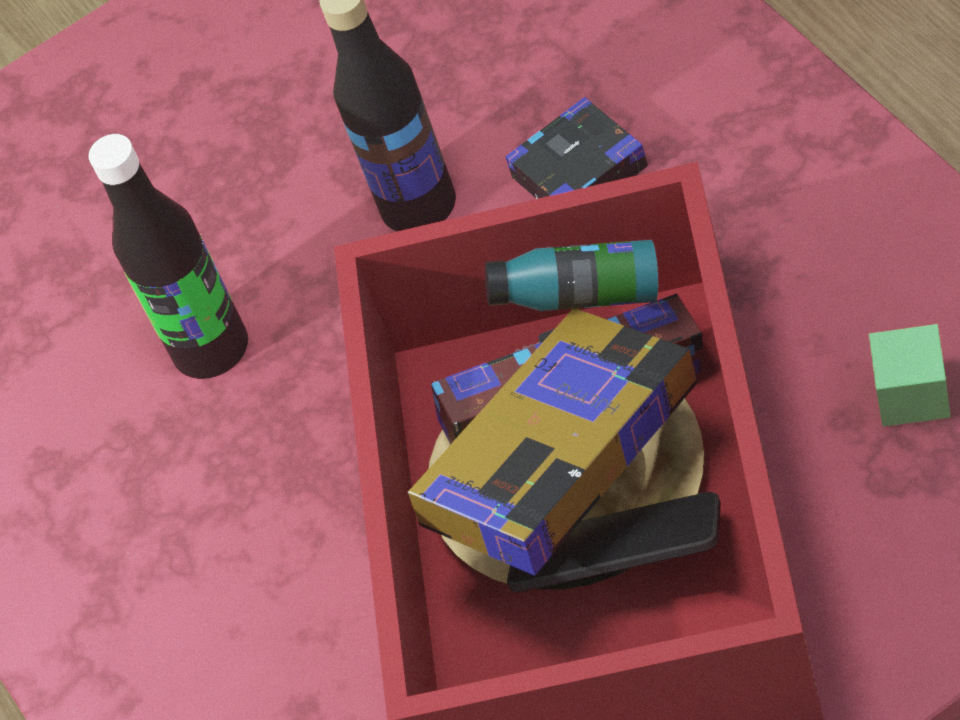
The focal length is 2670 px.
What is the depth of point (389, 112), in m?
1.91
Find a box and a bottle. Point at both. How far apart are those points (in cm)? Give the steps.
Box: pixel (576, 153), depth ≈ 199.0 cm
Bottle: pixel (169, 266), depth ≈ 187.2 cm
Gap in the image plane ≈ 30.3 cm
Depth gap = 199.0 - 187.2 = 11.8 cm
Total distance = sqrt(gap in the image plane^2 + depth gap^2) = sqrt(30.3^2 + 11.8^2) = 32.5 cm
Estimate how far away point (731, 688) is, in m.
1.66
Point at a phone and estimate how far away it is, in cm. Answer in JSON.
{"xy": [628, 541], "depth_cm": 176.3}
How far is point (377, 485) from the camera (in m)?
1.74
